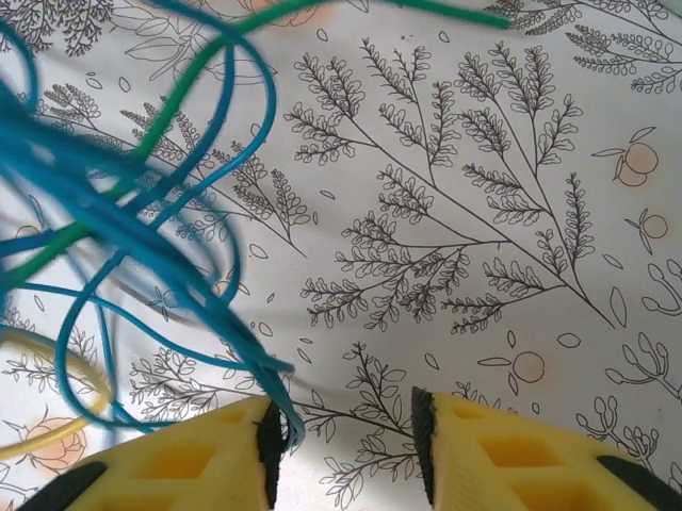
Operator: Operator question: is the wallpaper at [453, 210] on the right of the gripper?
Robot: Yes
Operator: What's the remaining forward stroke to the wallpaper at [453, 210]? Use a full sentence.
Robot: Counting only the direction the gripper points, the wallpaper at [453, 210] is ahead of the jaw tips by 1.9 inches.
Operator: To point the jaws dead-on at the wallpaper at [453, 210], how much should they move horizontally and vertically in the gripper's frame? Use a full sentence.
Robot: To line the gripper up with the wallpaper at [453, 210] in its own frame, it should move 1.2 inches to the right and 1.2 inches up.
